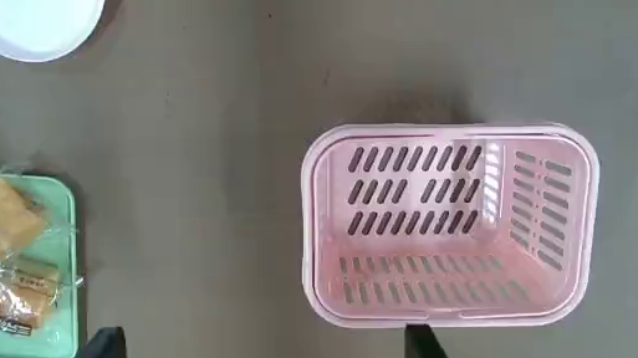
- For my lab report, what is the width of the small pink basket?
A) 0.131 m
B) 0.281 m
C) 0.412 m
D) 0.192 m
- D
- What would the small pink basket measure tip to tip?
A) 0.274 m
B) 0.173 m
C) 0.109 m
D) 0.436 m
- A
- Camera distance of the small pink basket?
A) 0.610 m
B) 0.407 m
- A
